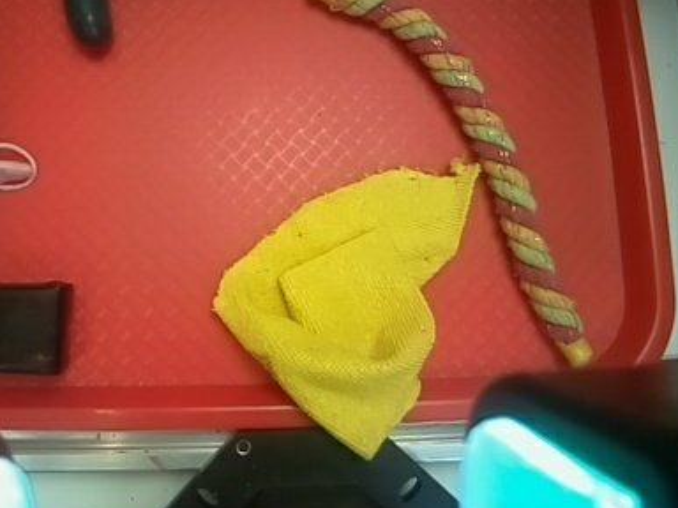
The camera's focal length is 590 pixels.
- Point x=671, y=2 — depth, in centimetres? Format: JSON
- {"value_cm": 34.0}
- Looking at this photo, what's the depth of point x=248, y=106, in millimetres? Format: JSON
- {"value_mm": 289}
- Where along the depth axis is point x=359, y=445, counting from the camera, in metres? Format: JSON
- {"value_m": 0.260}
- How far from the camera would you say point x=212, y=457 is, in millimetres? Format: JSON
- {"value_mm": 264}
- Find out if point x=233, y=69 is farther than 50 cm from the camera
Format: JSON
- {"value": false}
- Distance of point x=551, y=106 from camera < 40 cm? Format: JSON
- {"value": true}
